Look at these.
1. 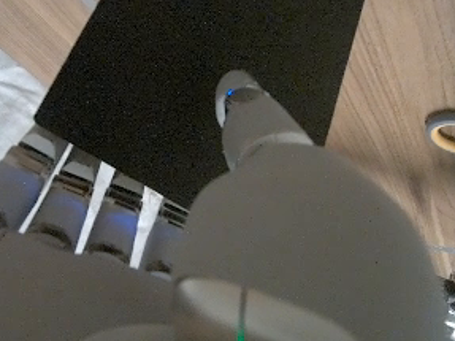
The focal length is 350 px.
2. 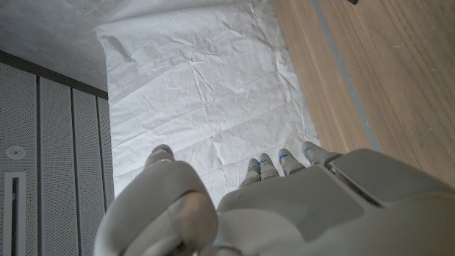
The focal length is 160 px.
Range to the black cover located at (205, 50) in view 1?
15.9 cm
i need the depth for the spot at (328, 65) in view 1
19.8 cm
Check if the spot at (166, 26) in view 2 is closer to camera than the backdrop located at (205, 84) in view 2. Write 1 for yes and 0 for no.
0
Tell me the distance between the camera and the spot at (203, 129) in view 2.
61.9 cm
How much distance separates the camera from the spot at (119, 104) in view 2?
76.7 cm
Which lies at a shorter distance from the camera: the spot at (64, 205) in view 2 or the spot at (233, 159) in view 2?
The spot at (233, 159) in view 2
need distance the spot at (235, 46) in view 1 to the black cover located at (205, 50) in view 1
1.7 cm
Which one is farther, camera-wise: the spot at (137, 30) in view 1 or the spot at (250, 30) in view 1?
The spot at (250, 30) in view 1
